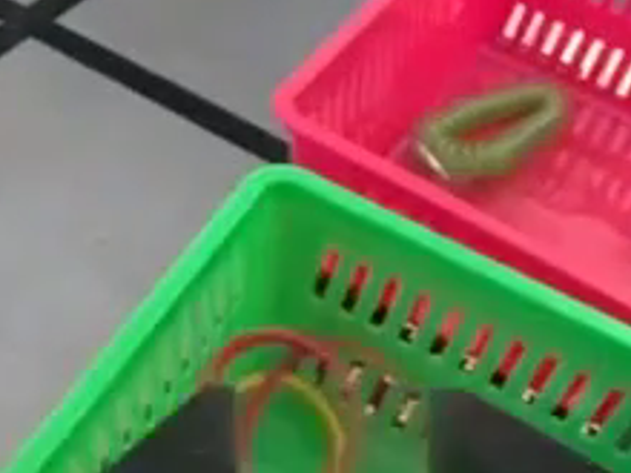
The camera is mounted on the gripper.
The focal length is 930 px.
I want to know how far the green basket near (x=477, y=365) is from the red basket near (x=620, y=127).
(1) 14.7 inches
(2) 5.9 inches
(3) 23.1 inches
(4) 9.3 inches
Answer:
(2) 5.9 inches
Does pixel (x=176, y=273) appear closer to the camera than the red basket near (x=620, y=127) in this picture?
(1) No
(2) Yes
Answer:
(2) Yes
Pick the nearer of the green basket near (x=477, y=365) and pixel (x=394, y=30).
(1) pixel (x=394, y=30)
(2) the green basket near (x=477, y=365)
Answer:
(2) the green basket near (x=477, y=365)
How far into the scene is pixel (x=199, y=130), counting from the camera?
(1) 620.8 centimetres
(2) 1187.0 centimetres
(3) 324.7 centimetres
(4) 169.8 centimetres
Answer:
(4) 169.8 centimetres
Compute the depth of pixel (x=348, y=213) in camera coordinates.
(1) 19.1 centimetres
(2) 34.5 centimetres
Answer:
(1) 19.1 centimetres
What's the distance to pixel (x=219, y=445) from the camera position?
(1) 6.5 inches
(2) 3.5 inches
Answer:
(2) 3.5 inches
